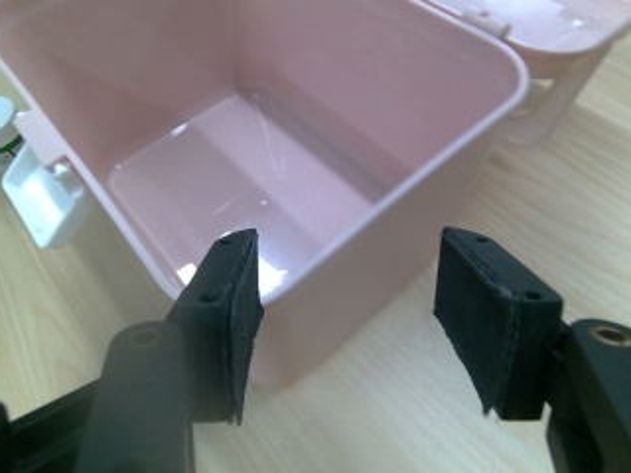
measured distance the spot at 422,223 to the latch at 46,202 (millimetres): 160
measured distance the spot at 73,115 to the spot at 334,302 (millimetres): 211
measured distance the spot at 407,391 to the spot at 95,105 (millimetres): 259
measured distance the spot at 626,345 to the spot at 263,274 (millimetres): 212
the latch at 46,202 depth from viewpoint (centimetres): 17.4
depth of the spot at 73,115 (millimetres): 267
